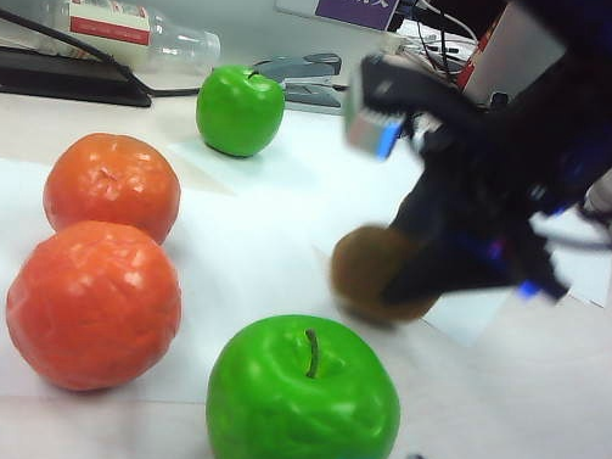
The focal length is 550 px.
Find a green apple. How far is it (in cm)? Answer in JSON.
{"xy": [302, 416], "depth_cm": 20.3}
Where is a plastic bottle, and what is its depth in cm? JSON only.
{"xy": [130, 31], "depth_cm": 58.3}
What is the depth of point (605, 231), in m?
0.62
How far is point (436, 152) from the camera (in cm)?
29.6
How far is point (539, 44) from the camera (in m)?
0.92
